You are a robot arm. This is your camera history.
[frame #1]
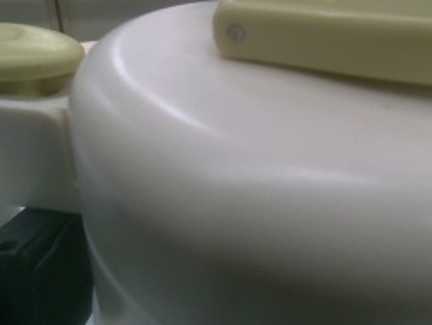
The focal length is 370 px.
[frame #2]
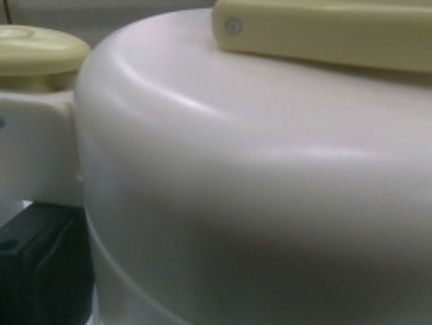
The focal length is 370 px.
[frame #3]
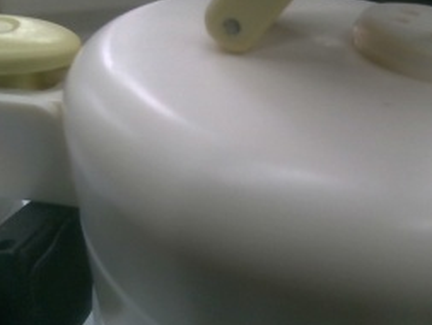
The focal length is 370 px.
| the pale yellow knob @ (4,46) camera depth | 6.9 cm. |
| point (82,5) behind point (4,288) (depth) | 125.7 cm. |
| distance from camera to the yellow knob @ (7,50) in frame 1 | 7.3 cm. |
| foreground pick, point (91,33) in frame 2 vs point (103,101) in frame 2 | Point (103,101) in frame 2. |
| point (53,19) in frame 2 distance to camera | 132.7 cm. |
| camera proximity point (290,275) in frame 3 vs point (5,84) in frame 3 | Point (290,275) in frame 3. |
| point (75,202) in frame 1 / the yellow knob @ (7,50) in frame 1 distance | 3.2 cm. |
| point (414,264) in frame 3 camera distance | 4.2 cm. |
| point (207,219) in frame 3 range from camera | 4.7 cm. |
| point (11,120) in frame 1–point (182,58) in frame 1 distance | 3.6 cm. |
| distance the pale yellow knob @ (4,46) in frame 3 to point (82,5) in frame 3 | 142.2 cm. |
